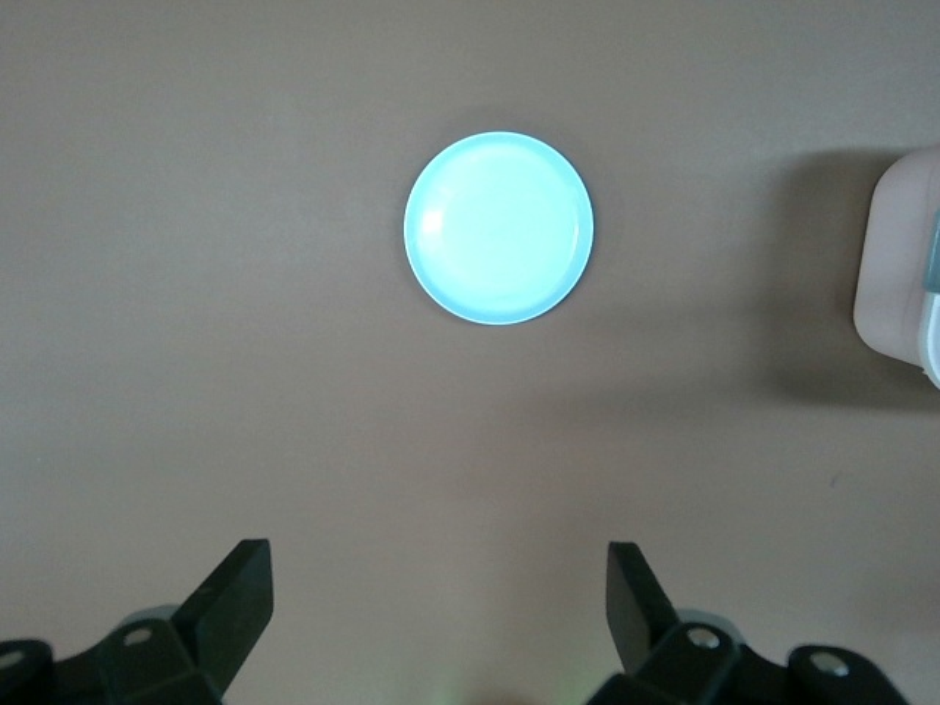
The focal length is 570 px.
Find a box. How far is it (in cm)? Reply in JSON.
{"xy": [896, 270], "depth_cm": 48.8}
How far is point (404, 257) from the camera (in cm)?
58.7
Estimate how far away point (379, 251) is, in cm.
58.7
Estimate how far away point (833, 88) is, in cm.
54.1
